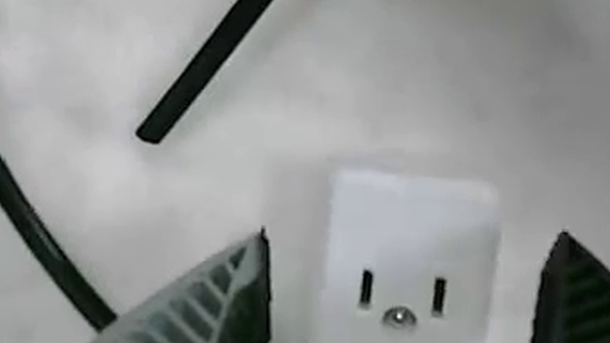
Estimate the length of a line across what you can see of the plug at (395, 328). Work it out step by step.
Actual size ~ 2.8 cm
Edge pixels: (315, 319), (486, 339)
Size in pixels = sqrt((486 - 315)**2 + (339 - 319)**2) = 172 px
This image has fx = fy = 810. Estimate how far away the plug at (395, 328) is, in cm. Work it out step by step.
Depth = focal length * actual size / size in pixels = 810 * 2.8 / 172 = 13.2 cm
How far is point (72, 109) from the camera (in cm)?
14.4
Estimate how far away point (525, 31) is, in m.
0.134
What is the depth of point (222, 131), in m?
0.143
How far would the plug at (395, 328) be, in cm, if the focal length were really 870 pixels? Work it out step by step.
Depth = focal length * actual size / size in pixels = 870 * 2.8 / 172 = 14.2 cm
